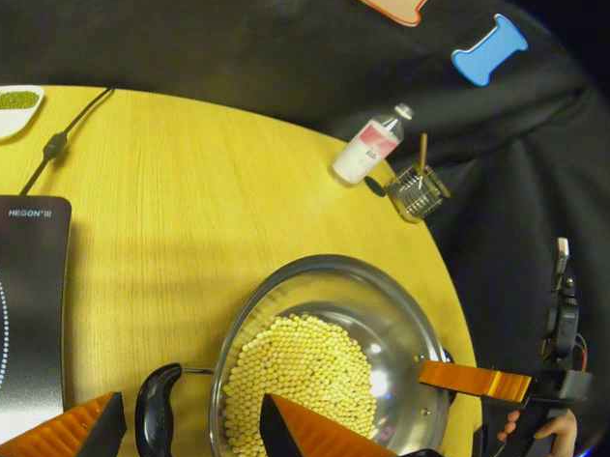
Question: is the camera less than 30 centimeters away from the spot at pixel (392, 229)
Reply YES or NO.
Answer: NO

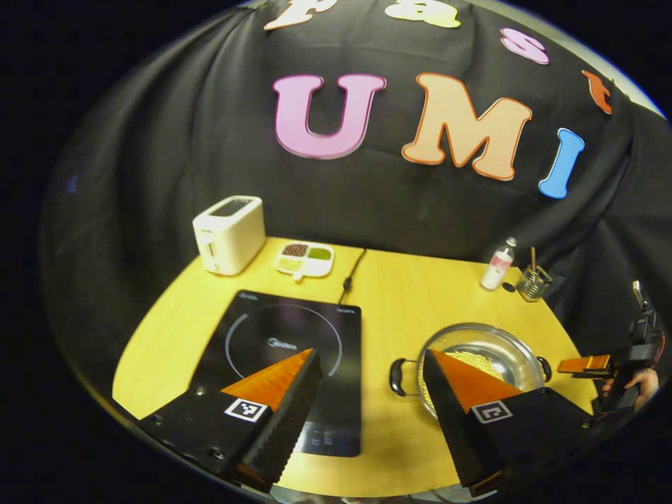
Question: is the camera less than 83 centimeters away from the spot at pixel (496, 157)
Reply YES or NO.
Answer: YES

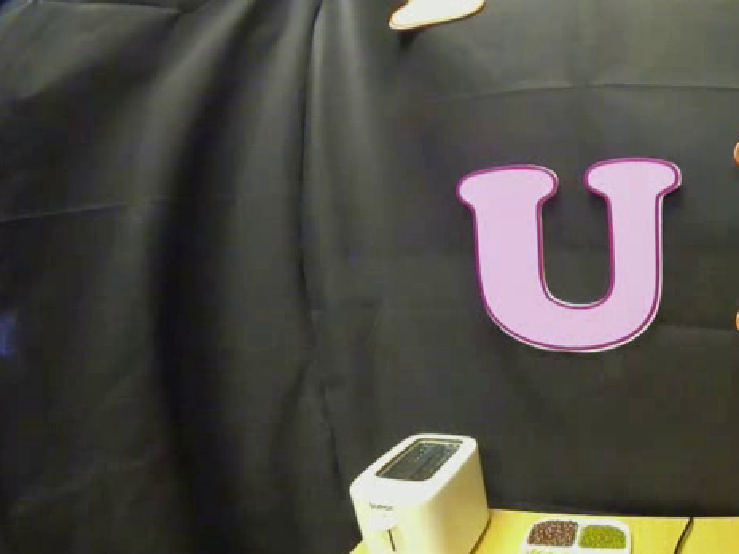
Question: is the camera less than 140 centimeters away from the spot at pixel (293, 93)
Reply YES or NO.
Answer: YES

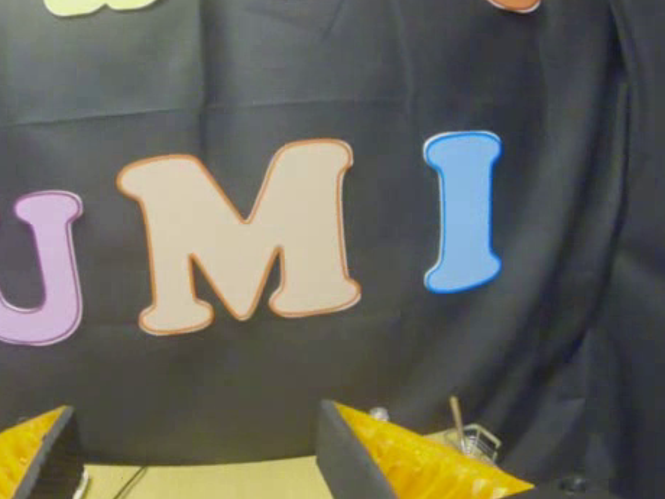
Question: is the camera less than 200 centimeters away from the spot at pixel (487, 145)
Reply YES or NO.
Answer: YES

